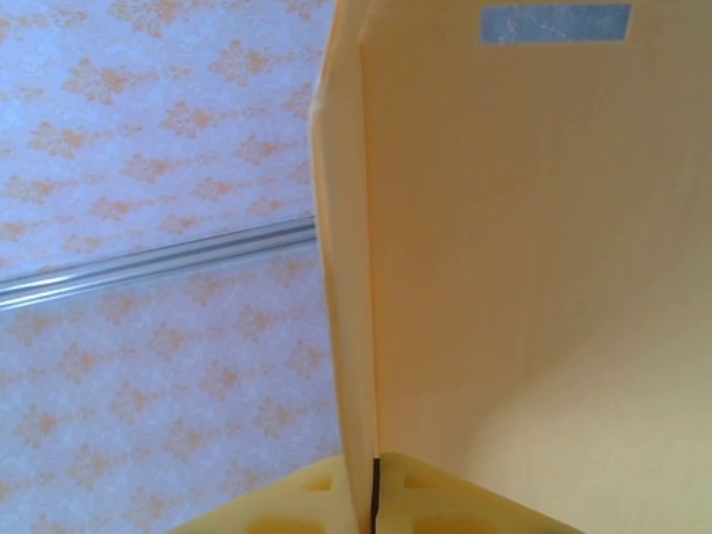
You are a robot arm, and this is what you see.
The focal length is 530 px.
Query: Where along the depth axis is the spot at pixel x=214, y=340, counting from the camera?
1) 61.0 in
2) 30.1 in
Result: 2
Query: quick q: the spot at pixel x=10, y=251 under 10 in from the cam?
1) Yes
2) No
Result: 2
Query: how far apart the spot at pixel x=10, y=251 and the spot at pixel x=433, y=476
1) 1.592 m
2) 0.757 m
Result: 2
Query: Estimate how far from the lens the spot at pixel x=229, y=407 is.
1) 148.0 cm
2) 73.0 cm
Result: 2
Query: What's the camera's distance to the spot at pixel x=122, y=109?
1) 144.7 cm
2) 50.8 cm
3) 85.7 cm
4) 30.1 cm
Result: 2
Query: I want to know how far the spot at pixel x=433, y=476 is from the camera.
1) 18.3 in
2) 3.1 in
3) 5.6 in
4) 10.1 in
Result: 2
